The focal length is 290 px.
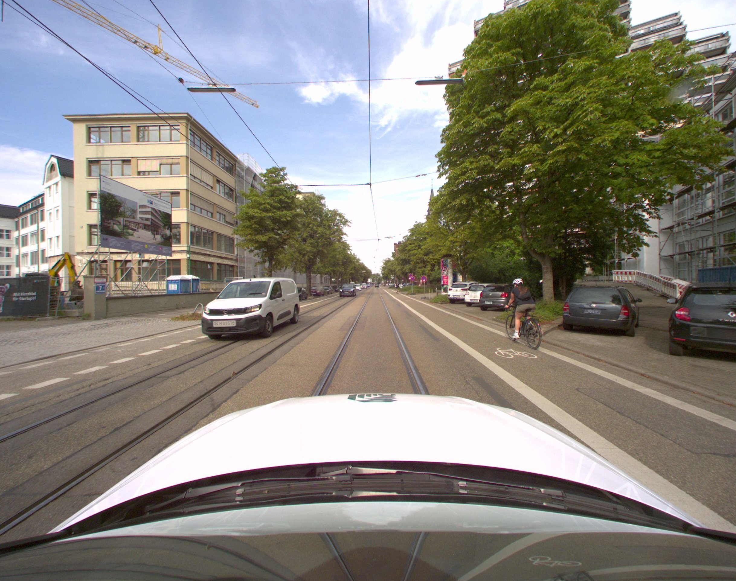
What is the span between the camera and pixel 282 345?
24.2 feet

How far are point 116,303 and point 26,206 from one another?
7960cm

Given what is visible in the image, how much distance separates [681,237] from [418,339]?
1001 inches

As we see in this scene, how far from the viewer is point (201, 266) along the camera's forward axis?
122 feet

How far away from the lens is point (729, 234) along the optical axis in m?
18.1

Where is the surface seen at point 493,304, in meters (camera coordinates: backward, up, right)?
(-15.16, -0.70, 6.47)

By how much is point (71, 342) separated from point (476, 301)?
18.3 meters

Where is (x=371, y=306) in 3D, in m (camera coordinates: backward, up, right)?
(-20.10, -1.07, 0.22)

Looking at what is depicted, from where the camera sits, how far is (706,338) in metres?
5.69

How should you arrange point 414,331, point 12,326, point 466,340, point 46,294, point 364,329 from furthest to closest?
1. point 46,294
2. point 12,326
3. point 364,329
4. point 414,331
5. point 466,340

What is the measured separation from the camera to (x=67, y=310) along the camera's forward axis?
14.8m

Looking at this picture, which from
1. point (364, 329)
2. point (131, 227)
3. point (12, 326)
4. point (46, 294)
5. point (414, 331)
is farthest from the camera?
point (131, 227)

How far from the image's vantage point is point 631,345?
7.13m

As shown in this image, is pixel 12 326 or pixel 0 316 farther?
pixel 0 316

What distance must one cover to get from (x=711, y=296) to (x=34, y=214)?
93.8 metres

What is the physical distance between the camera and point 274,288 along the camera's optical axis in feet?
34.8

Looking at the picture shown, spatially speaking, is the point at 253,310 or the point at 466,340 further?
the point at 253,310

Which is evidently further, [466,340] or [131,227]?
[131,227]

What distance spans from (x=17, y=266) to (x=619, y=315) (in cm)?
10477

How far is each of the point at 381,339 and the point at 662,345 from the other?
21.8 feet

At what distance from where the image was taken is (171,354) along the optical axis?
6633 millimetres

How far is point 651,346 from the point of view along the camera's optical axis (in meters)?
7.05

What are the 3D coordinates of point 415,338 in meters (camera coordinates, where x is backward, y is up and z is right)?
(-8.00, -1.29, 1.28)
